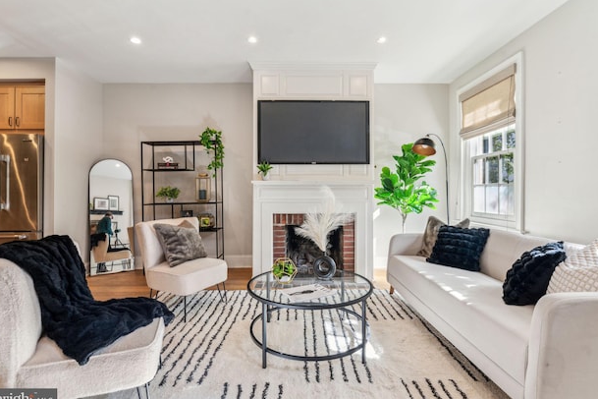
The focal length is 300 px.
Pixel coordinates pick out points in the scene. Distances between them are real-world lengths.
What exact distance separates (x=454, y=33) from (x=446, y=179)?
1931 mm

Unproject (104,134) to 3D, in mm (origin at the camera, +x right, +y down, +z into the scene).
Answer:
(-2773, -934, 4309)

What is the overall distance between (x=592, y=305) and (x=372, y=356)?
3.92ft

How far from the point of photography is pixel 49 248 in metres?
1.54

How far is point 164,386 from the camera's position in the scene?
1.66 m

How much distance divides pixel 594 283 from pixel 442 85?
3571 millimetres

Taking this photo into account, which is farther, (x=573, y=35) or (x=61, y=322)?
(x=573, y=35)

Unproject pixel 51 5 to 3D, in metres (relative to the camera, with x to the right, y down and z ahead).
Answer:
(-2.06, -1.61, 2.52)

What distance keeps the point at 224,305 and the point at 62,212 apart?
2354mm

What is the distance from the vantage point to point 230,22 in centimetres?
275

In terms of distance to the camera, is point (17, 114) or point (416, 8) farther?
point (17, 114)

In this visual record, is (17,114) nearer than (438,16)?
No

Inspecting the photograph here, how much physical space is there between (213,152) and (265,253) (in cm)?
167

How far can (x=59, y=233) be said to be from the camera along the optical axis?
3502 millimetres

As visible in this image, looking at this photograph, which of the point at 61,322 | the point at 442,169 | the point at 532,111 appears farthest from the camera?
the point at 442,169

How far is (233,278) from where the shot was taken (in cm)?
376

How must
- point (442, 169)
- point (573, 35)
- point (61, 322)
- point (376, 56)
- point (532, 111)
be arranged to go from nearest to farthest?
point (61, 322)
point (573, 35)
point (532, 111)
point (376, 56)
point (442, 169)

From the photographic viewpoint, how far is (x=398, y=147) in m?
4.24

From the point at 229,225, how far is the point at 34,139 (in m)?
2.39

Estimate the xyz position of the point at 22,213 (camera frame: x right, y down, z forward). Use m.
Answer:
(-3.09, 0.16, 3.39)

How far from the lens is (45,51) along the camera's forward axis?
11.0ft

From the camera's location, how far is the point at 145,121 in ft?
14.1

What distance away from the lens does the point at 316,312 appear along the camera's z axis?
2683mm
